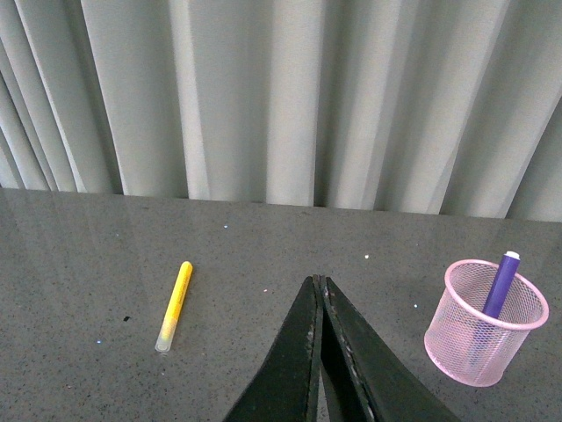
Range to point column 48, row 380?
335 mm
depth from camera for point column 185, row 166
675 mm
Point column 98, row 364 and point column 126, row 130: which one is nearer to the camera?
point column 98, row 364
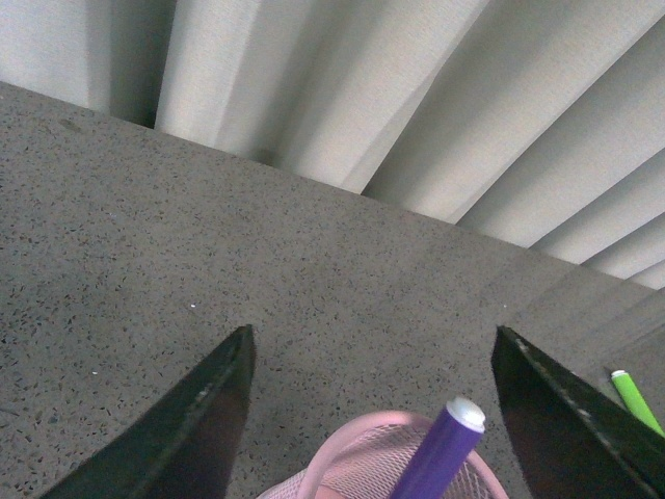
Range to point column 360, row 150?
374 mm
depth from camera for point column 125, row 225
267 mm
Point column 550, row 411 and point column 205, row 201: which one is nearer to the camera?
point column 550, row 411
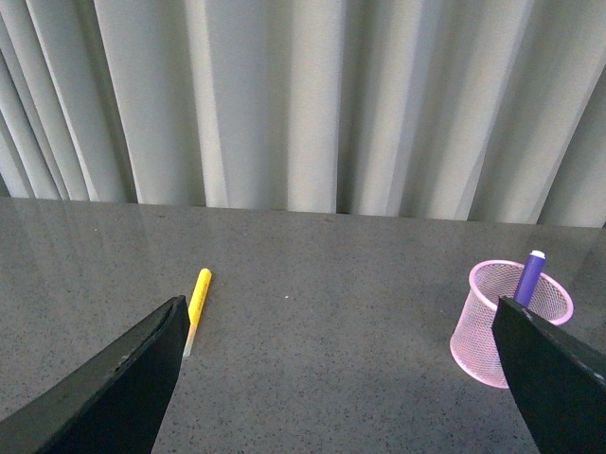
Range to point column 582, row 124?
605 mm
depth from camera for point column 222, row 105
561 mm
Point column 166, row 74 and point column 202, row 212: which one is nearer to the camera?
point column 166, row 74
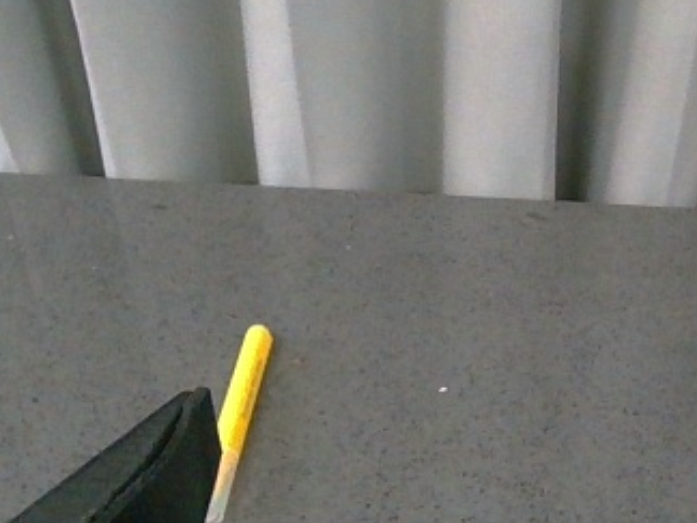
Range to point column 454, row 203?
658 mm
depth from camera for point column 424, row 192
703 mm
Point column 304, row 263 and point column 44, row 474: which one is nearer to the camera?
point column 44, row 474
